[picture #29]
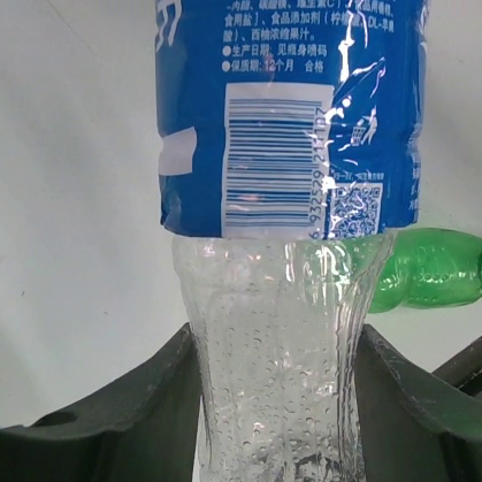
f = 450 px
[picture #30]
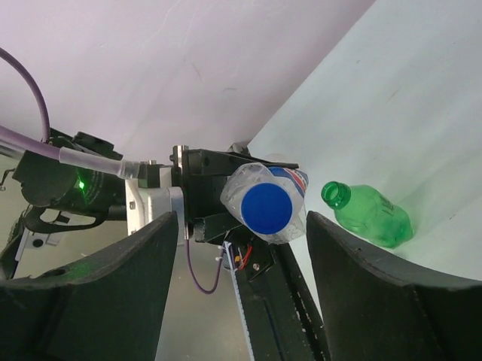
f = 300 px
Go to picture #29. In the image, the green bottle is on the right.
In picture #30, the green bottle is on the right.
